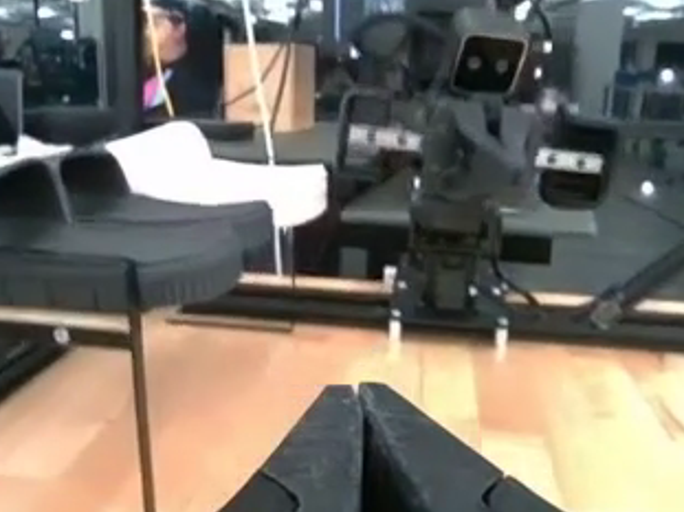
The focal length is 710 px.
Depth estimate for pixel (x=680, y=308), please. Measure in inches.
approx. 31.8 in

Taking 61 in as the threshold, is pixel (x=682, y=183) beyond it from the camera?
yes

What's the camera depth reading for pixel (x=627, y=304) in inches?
approx. 28.5 in

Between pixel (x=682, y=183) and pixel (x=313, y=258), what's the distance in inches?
approx. 112.9 in

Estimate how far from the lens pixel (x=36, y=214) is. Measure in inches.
approx. 15.6 in

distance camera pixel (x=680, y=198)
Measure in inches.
approx. 135.7 in

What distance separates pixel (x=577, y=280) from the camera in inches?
approx. 37.2 in

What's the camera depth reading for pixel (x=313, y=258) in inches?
approx. 42.2 in

